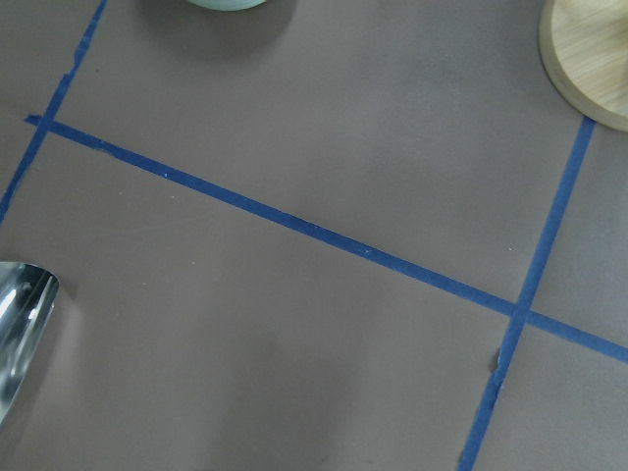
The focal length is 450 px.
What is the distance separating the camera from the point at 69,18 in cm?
38.5

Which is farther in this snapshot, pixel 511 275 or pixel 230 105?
pixel 230 105

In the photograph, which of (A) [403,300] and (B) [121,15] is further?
(B) [121,15]

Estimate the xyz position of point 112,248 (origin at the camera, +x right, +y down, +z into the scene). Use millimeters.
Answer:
(-159, 12, 356)

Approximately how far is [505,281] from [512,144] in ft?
0.341

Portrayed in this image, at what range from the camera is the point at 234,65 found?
369 millimetres

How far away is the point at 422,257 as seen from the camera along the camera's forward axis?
1.113 ft

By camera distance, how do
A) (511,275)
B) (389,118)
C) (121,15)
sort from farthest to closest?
(121,15) → (389,118) → (511,275)

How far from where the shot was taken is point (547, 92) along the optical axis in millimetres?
349

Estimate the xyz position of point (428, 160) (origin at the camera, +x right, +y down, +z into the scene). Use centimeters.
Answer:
(8.7, -5.7, 34.8)

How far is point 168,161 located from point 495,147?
255 mm

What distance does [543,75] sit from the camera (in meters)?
0.351

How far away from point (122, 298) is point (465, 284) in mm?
261

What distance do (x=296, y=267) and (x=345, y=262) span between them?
0.123 ft

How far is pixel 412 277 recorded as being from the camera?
0.338 m

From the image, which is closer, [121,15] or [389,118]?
[389,118]

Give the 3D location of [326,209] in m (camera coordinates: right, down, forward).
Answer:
(0.008, -0.019, 0.349)

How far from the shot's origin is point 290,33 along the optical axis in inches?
14.55

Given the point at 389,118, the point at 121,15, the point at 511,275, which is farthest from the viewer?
the point at 121,15

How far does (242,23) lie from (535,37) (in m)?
0.234

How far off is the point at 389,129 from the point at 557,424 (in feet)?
0.808

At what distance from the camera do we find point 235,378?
33.7 cm

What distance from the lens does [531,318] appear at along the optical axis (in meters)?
0.328
